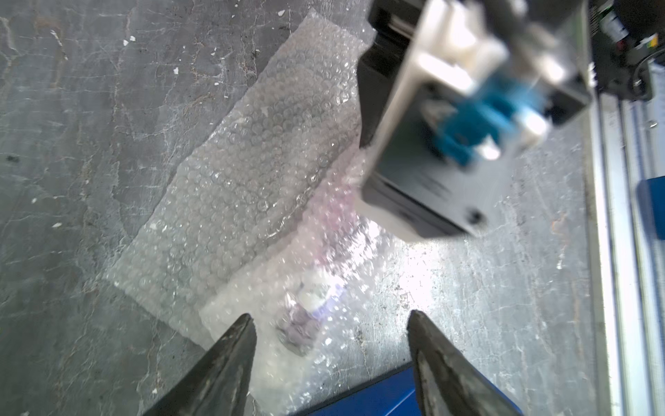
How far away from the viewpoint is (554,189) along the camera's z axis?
0.25 meters

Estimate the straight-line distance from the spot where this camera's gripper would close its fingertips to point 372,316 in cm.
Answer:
11.3

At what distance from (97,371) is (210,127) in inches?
7.50

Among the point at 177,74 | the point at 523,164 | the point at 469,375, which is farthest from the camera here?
the point at 523,164

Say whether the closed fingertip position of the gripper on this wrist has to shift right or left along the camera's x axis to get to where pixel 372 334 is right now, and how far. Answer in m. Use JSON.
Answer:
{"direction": "right", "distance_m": 0.034}

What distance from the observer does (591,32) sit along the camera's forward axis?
294mm

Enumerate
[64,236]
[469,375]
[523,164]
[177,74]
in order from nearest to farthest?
[469,375] < [64,236] < [177,74] < [523,164]

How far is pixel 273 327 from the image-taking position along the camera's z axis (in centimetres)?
18.4

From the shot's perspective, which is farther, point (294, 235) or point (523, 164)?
point (523, 164)

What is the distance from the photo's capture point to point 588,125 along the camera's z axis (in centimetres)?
27.1

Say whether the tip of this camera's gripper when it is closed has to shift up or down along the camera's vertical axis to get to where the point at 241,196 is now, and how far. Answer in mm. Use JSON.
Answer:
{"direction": "up", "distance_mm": 53}

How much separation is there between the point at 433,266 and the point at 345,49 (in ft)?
0.74

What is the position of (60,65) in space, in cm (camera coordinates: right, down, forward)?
(-24.4, -11.3, 20.8)

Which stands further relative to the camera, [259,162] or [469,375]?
[259,162]

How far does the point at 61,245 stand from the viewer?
178mm

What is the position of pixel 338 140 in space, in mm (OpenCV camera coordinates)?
(7, -53, 225)

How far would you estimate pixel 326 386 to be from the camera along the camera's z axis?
0.590 feet

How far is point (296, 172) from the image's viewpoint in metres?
0.21

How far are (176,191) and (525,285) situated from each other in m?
0.33

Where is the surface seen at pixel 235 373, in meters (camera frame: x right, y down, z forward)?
(-0.031, 0.053, 0.076)

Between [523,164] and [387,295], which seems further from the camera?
[523,164]

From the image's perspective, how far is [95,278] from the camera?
0.18m

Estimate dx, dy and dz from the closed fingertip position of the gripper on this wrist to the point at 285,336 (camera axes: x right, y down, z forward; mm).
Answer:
(-36, 50, 89)

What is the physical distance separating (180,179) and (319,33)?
197mm

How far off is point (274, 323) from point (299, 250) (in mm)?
57

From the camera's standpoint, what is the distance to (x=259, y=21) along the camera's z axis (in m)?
0.24

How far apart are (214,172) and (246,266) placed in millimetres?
82
